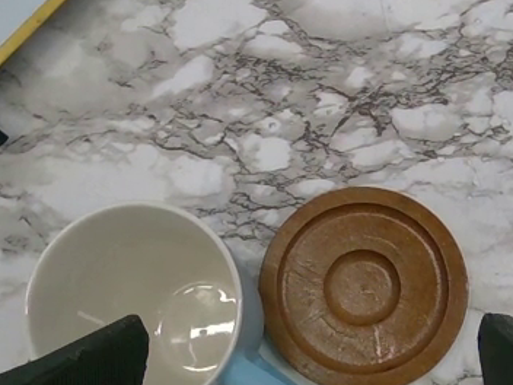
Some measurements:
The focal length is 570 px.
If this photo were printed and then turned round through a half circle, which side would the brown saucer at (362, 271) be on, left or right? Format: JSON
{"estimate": "left"}
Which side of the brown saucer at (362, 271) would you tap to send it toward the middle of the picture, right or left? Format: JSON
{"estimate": "right"}
